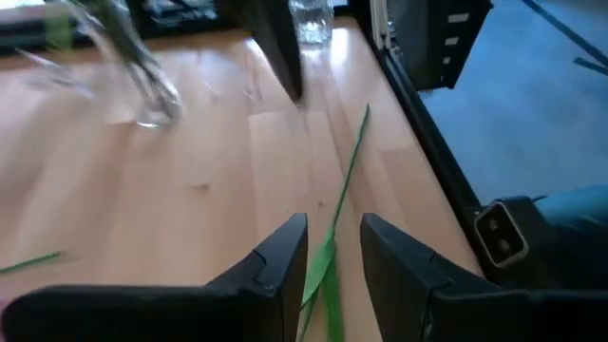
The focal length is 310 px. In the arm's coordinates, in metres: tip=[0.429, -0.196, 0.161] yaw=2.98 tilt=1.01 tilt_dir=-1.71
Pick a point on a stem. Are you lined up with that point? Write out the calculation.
Stem: pixel (342, 195)
Going straight down, the gripper lands at: (328, 327)
Offset right in the image ≈ 0.019 m
Offset up in the image ≈ 0.123 m
Image right, in the arm's axes = (cos(yaw), sin(yaw)) = (cos(2.98), sin(2.98)) = (-0.987, 0.161)
Image up, in the arm's axes = (-sin(yaw), cos(yaw)) = (-0.161, -0.987)
Move = offset right * image right + offset up * image up = 0.019 * (-0.987, 0.161) + 0.123 * (-0.161, -0.987) = (-0.039, -0.118) m
New position = tip + move = (0.429, -0.196) + (-0.039, -0.118) = (0.390, -0.314) m
Length of the move = sqrt((-0.039)^2 + (-0.118)^2) = 0.124 m
Lined up (within 0.02 m)? 0.124 >= 0.02, so no
